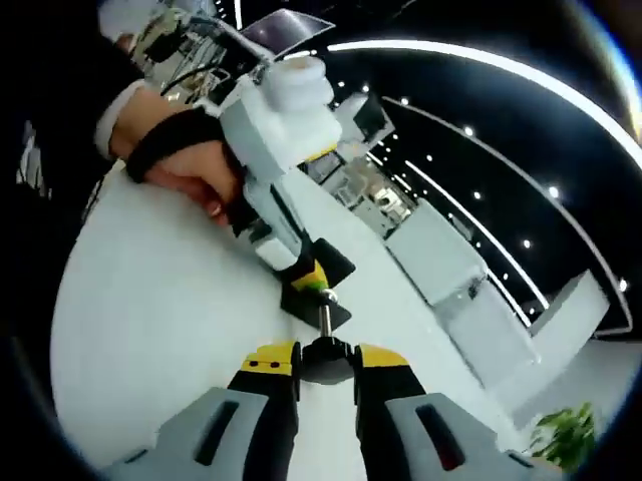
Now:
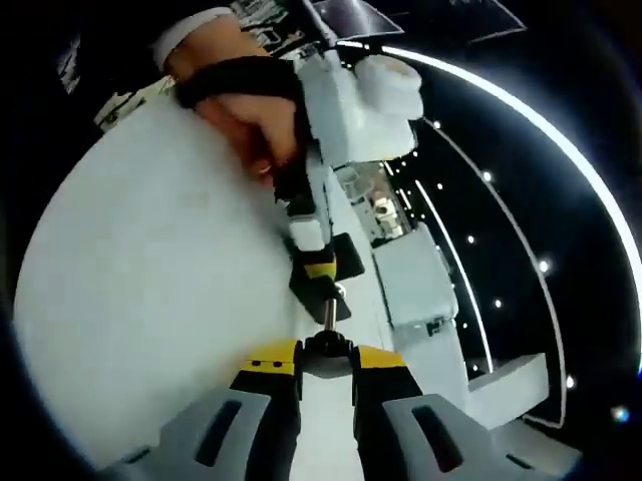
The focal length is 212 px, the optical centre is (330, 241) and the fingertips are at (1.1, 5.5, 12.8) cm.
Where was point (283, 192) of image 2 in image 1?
[239, 224]
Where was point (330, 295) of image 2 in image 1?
[321, 302]
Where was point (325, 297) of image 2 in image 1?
[317, 305]
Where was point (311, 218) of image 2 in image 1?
[270, 238]
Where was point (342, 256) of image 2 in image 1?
[326, 261]
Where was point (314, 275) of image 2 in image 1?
[300, 288]
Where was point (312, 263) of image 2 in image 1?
[297, 277]
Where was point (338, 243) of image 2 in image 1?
[318, 250]
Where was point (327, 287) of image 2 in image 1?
[315, 296]
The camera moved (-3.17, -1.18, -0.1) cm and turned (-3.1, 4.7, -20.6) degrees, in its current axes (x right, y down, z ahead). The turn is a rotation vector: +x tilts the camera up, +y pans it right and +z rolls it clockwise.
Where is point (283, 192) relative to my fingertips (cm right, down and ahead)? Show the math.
Match in image 1: (239, 224)
Lens distortion: small
Without the rotation = (239, 224) rotated by (3.1, -4.7, 20.6) degrees = (232, 176)
Disparity in x = 232 - 283 = -51 px
Pixels from centre = 232 - 330 = -98 px
Depth = (focal length * move right - pixels from centre * move ahead) / disparity = (212 * (-3.17) - (-98) * (-0.1)) / (-51) = (-672.04 - 9.8) / (-51) = -681.84 / (-51) = 13.4 cm
Right of the camera ≈ -3.1 cm
Down from the camera ≈ -3.2 cm
From the fingertips = (right, down, depth) - fingertips = (-3.1, -3.2, 13.4) - (1.1, 5.5, 12.8) = (-4.2, -8.7, 0.6) cm
Between the fingers? no
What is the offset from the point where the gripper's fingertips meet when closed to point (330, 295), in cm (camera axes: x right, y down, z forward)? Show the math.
Match in image 1: (321, 302)
Lens distortion: small
Without the rotation = (321, 302) rotated by (3.1, -4.7, 20.6) degrees = (285, 280)
Disparity in x = 285 - 330 = -45 px
Pixels from centre = 285 - 330 = -45 px
Depth = (focal length * move right - pixels from centre * move ahead) / disparity = (212 * (-3.17) - (-45) * (-0.1)) / (-45) = (-672.04 - 4.5) / (-45) = -676.54 / (-45) = 15.0 cm
Right of the camera = (x - centre x) * depth / focal length = (330 - 330) * 15.0 / 212 = 0.0 cm
Down from the camera = (y - centre y) * depth / focal length = (295 - 241) * 15.0 / 212 = 3.8 cm
From the fingertips = (right, down, depth) - fingertips = (0.0, 3.8, 15.0) - (1.1, 5.5, 12.8) = (-1.1, -1.7, 2.2) cm
Between the fingers? no
